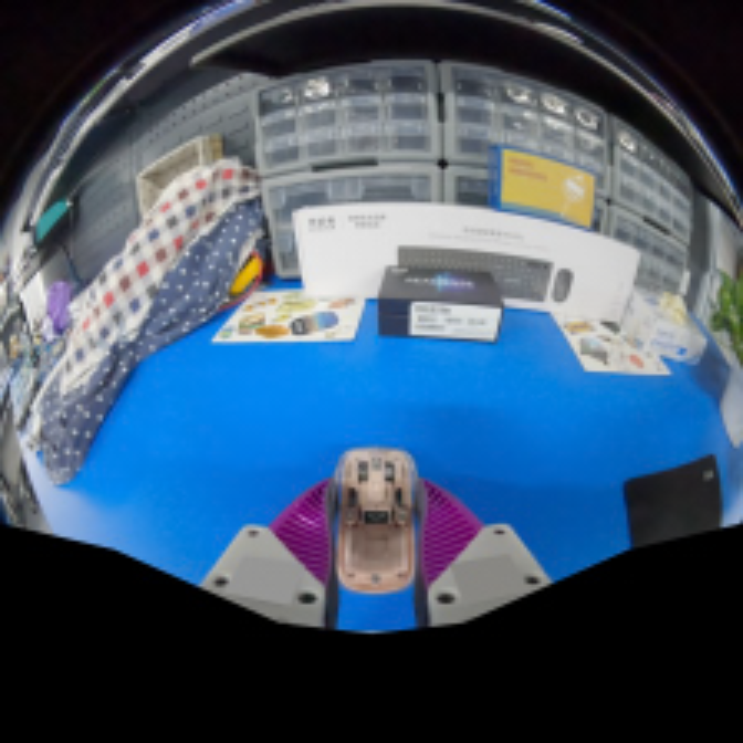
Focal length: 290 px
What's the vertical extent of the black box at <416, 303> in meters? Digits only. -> 0.057
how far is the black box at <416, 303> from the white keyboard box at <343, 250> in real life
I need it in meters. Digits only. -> 0.144
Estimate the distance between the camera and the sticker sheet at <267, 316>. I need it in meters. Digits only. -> 0.410
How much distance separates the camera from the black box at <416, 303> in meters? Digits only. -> 0.314
